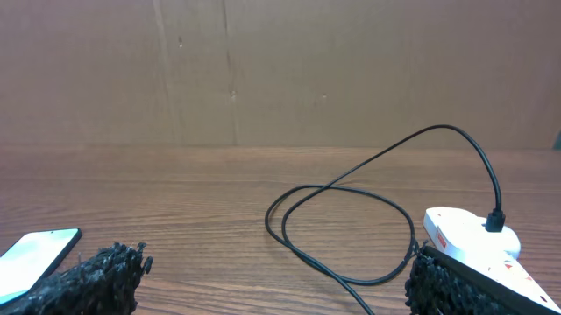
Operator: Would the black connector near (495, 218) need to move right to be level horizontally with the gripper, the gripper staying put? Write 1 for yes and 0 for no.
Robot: 0
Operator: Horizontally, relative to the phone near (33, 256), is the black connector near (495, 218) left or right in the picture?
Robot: Right
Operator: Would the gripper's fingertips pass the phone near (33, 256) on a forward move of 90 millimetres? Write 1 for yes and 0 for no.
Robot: 0
